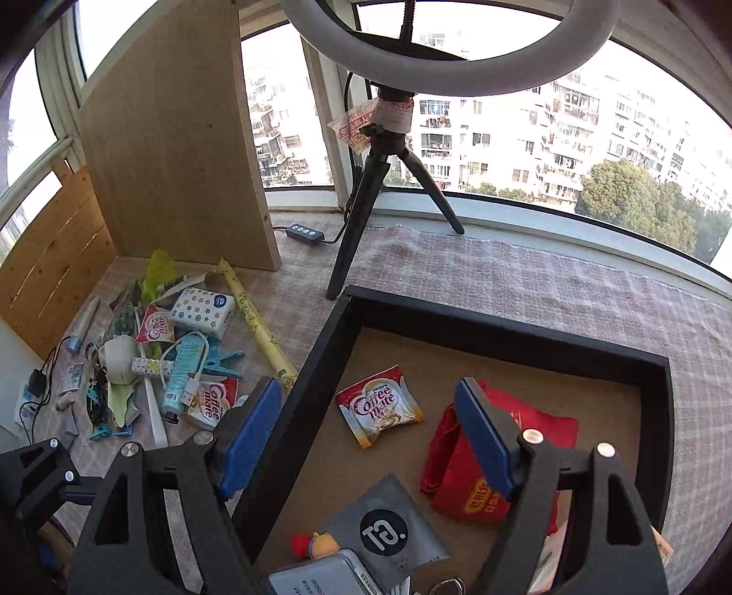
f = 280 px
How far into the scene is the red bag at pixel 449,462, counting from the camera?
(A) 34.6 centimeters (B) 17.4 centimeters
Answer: (B)
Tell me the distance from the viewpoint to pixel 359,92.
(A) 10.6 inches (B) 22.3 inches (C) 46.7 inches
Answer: (A)
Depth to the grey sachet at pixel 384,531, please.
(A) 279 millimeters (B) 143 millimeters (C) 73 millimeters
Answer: (B)
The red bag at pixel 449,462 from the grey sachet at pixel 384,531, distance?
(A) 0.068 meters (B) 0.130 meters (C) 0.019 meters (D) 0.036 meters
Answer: (A)
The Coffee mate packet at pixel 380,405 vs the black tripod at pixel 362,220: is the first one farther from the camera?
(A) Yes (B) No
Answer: (B)
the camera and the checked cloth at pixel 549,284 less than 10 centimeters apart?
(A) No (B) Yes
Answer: (A)
